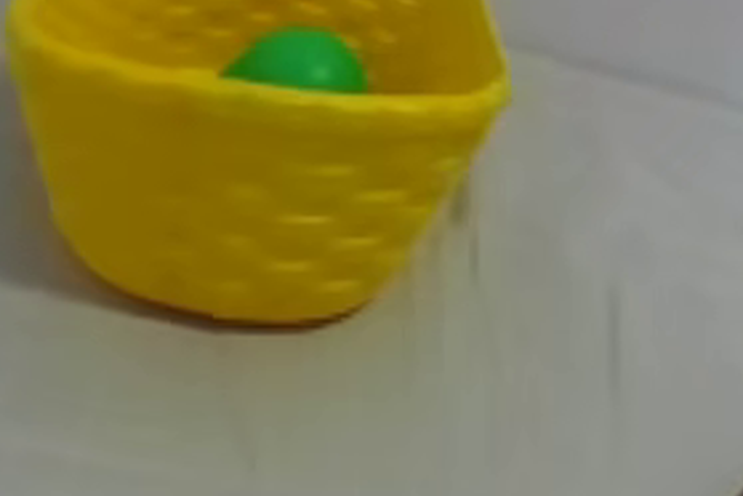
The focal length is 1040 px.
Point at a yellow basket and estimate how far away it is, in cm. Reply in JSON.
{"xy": [241, 206], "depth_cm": 37.4}
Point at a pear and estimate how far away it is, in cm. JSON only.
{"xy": [294, 62], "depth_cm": 47.7}
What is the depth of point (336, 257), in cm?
40.0
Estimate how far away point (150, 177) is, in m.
0.371
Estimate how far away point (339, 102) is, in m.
0.341
